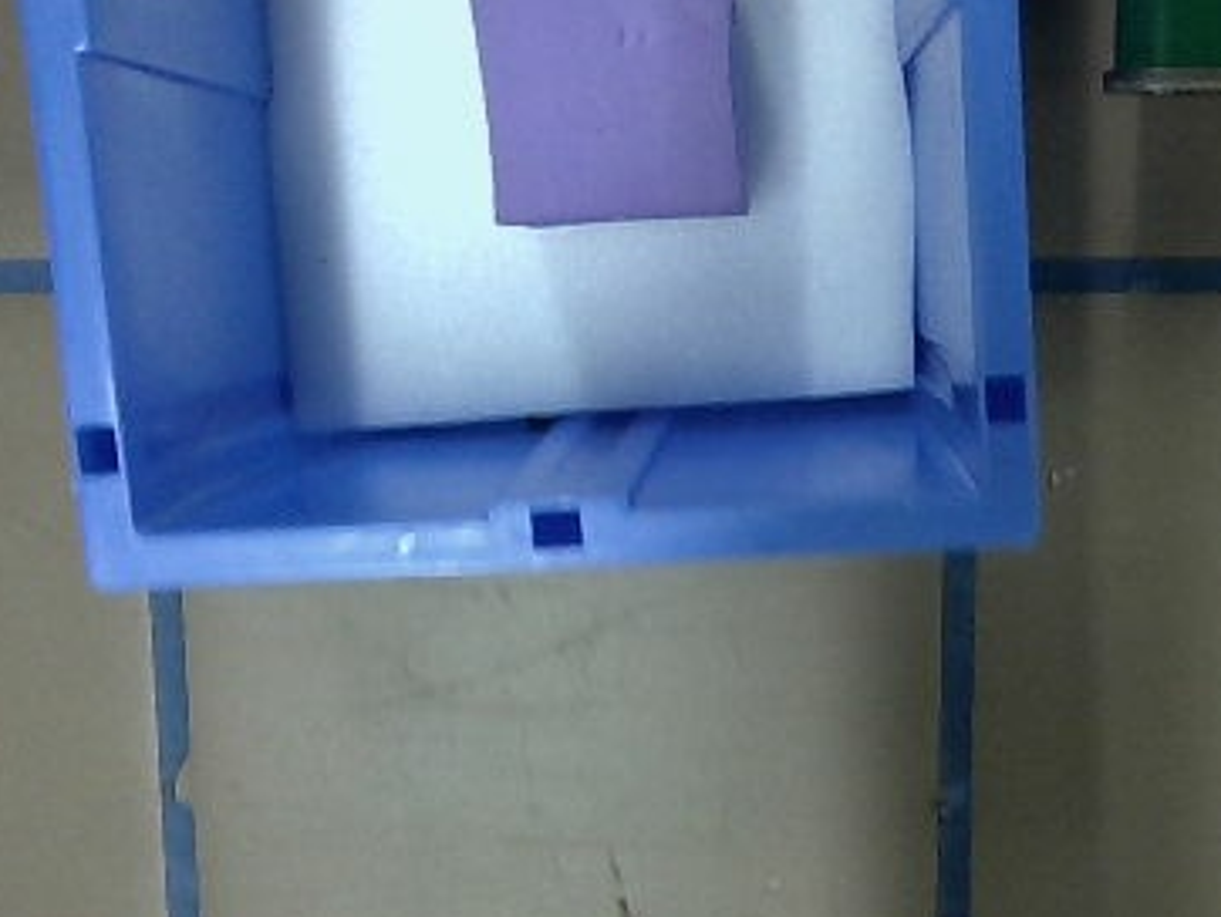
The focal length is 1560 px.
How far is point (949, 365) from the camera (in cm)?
30.2
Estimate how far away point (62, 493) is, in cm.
40.0
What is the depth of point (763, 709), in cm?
40.4
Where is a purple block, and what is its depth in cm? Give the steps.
Location: (618, 85)
Endpoints: (488, 99), (734, 82)
Span in the image = √((734 - 488)² + (99 - 82)²) = 247 px
Physical span ≈ 5.1 cm
Distance from the camera = focal length · physical span / span in the image = 1560 · 5.1 / 247 = 32.2 cm
